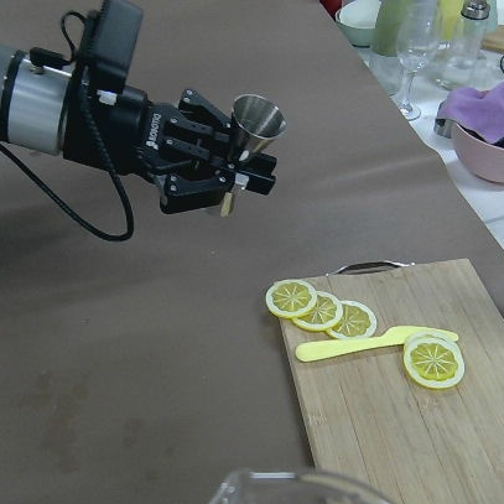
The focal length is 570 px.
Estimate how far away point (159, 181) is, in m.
0.495
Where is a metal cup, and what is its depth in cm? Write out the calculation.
Pixel: (256, 118)
Edges: (256, 152), (260, 97)
Size in pixels = √((260 − 256)² + (152 − 97)²) = 55 px
Real size ≈ 4.8 cm
Depth = focal length × real size ÷ size in pixels = 570 × 4.8 ÷ 55 = 49.7 cm
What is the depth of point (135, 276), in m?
0.700
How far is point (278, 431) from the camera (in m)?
0.554
